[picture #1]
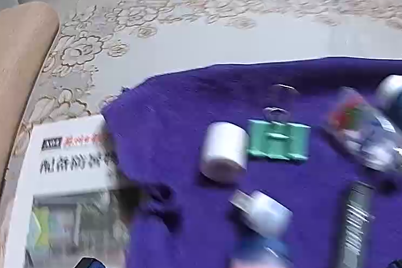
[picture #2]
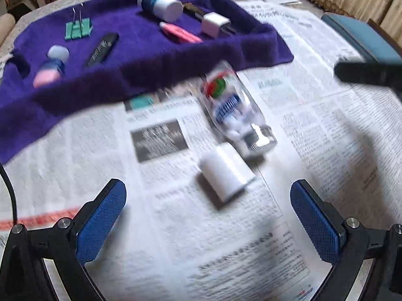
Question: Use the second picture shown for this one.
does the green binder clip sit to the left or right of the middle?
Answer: Left

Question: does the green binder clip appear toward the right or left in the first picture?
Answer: Right

